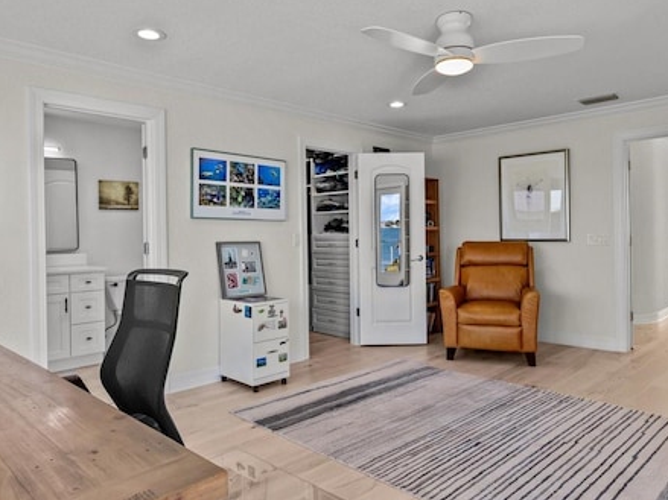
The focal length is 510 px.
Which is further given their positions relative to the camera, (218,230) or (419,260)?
(419,260)

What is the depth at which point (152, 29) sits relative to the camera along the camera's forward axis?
2759 mm

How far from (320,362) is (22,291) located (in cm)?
244

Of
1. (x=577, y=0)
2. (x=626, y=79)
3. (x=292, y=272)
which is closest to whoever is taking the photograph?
(x=577, y=0)

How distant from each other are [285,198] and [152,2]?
2215 millimetres

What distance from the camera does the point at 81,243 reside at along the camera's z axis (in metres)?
4.91

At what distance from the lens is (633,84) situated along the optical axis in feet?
12.7

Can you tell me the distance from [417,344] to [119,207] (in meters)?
3.37

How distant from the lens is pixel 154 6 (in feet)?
8.16

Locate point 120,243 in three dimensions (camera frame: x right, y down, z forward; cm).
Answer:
(-219, -7, 519)

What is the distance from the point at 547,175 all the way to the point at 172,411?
412 centimetres

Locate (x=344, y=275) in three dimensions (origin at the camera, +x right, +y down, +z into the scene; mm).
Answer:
(118, 283, 5645)

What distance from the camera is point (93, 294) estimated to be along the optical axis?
454cm

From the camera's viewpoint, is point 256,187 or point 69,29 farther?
point 256,187

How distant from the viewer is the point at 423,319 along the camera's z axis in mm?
5194

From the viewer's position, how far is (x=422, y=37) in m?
2.84

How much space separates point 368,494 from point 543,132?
4181mm

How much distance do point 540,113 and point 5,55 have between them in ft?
14.3

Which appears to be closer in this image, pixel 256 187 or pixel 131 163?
pixel 256 187

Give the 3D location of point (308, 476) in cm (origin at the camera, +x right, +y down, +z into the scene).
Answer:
(-12, 108, 246)

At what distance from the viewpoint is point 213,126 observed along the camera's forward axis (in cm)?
397

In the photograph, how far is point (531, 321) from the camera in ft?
14.0

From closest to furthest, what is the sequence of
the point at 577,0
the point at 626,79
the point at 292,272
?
the point at 577,0, the point at 626,79, the point at 292,272
